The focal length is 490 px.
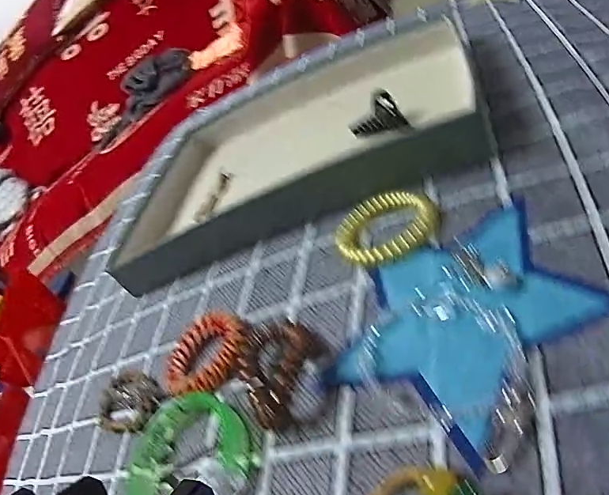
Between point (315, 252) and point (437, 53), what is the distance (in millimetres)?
250

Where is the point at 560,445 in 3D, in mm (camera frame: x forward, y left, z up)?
(133, -82, -63)

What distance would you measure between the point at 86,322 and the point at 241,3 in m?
1.098

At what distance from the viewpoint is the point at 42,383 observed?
40.6 cm

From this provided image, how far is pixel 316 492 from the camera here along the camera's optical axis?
0.564 ft

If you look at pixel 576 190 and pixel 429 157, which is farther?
pixel 429 157

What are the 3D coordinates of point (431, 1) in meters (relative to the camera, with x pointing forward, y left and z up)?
(0.791, -0.199, 0.460)

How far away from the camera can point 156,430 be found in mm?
249

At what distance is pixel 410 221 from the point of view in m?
0.256

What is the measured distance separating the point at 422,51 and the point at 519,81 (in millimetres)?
131

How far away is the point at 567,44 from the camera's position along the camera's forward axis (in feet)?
1.054

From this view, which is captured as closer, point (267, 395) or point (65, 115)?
point (267, 395)

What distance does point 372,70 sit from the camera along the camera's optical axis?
1.444 feet

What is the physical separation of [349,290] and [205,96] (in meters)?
1.169

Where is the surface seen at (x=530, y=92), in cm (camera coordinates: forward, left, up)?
(29.2, -14.4, 11.1)

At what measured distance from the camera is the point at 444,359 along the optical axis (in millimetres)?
183

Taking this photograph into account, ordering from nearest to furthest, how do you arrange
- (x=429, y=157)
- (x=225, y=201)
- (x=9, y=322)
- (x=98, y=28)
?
(x=429, y=157) < (x=225, y=201) < (x=9, y=322) < (x=98, y=28)

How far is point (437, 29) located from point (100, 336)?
389 millimetres

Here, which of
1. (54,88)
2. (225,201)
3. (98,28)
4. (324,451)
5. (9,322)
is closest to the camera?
(324,451)

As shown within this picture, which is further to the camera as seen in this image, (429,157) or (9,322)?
(9,322)

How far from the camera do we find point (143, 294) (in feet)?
1.246

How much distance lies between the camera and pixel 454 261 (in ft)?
0.717

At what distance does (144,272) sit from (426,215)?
0.222 meters
